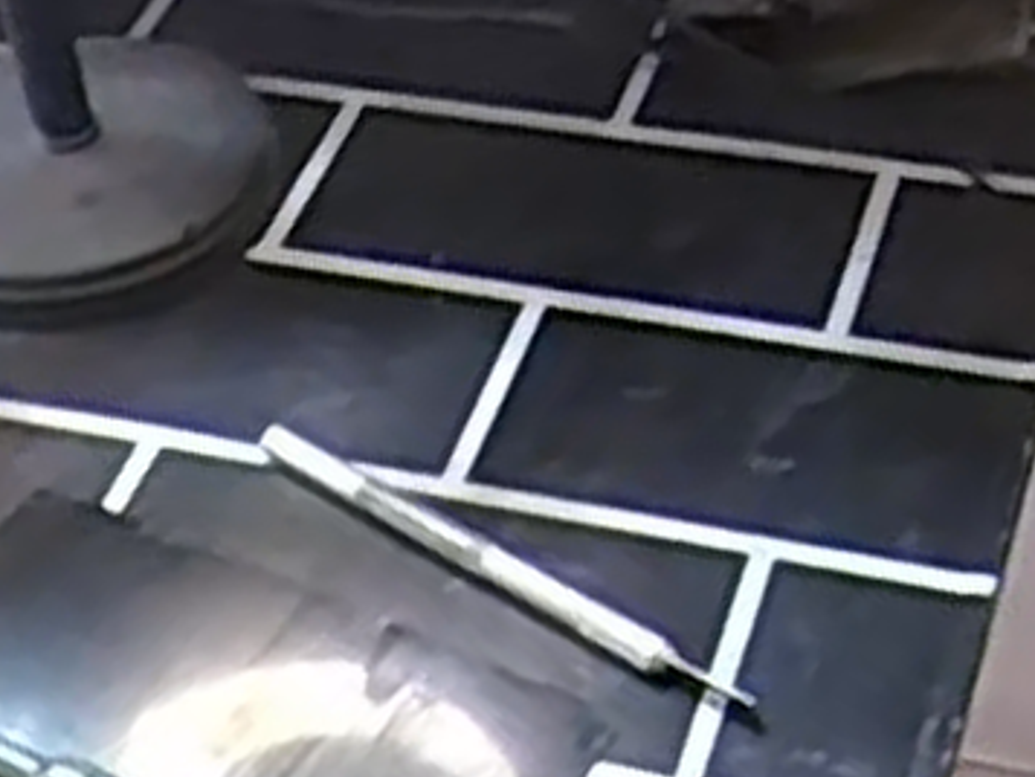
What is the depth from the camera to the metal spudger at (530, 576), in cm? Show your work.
Opposite edges: (261, 435), (753, 714)
Actual size across the view ≈ 12.6 cm
Size in pixels = √((753 - 261)² + (714 - 435)²) = 566 px
Focal length ≈ 2240 px
Distance = focal length · actual size / size in pixels = 2240 · 12.6 / 566 = 49.9 cm
